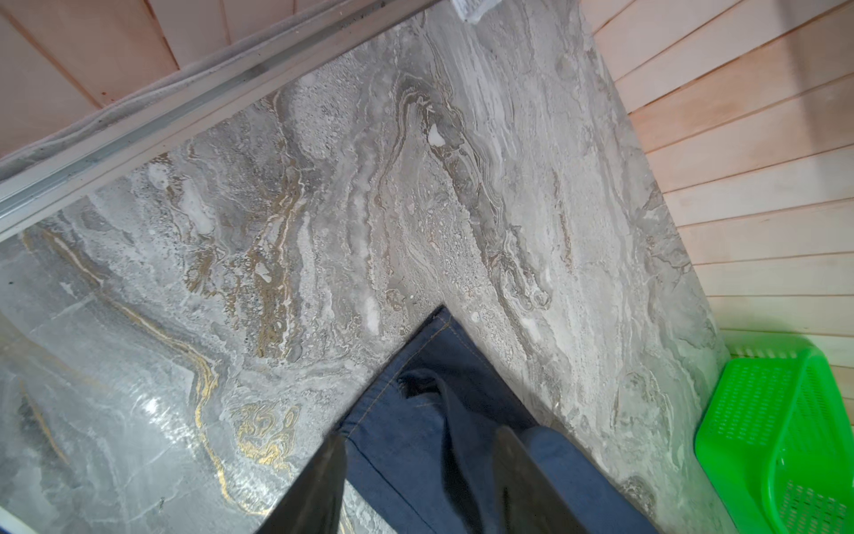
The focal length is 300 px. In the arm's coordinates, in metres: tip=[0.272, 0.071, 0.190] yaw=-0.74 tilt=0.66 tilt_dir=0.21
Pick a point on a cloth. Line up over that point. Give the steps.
Cloth: pixel (419, 427)
Spot straight below the gripper: (328, 350)
Error right in the image: about 0.086 m
Error up in the image: about -0.075 m
Image right, in the arm's axes = (cos(yaw), sin(yaw)) = (cos(-0.74), sin(-0.74)) = (0.738, -0.674)
Image up, in the arm's axes = (-sin(yaw), cos(yaw)) = (0.674, 0.738)
Move = error right * image right + error up * image up = 0.086 * (0.738, -0.674) + (-0.075) * (0.674, 0.738) = (0.013, -0.113) m
New position = tip + move = (0.272, 0.071) + (0.013, -0.113) = (0.285, -0.042) m
Distance to move = sqrt(0.013^2 + (-0.113)^2) = 0.114 m
Lined up before moving (within 0.02 m)? 0.114 >= 0.02, so no
